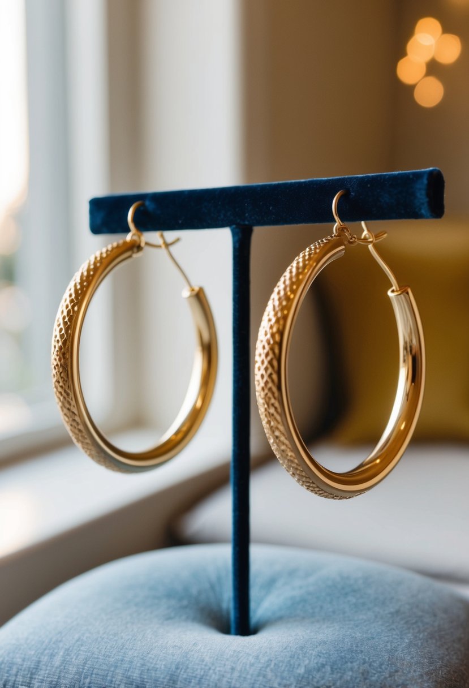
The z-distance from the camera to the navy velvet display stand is 18.4 cm.
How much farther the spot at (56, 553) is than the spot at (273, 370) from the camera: 8.0 cm.
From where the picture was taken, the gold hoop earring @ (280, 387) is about 16.3 cm away.
